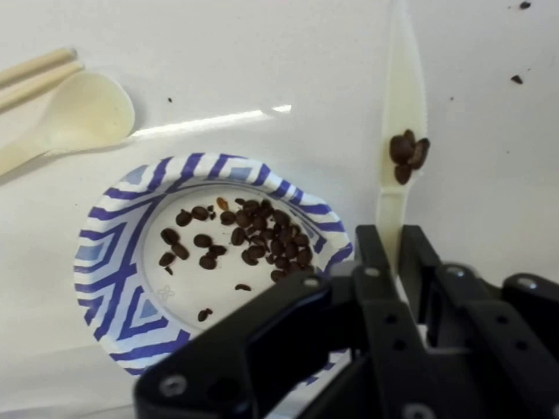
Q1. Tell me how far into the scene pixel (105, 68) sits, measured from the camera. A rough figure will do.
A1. 0.22 meters

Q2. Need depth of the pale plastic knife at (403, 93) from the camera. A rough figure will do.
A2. 0.15 meters

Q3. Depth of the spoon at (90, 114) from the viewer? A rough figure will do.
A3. 0.22 meters

